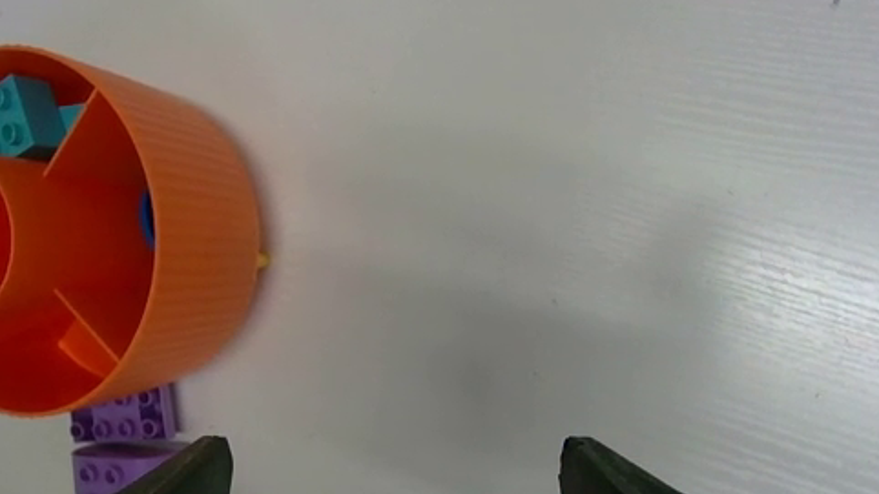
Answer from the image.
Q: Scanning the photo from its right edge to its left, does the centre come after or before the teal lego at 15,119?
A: before
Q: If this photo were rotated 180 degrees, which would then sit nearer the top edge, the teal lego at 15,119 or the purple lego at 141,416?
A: the purple lego
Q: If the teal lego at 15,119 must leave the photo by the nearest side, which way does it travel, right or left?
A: left
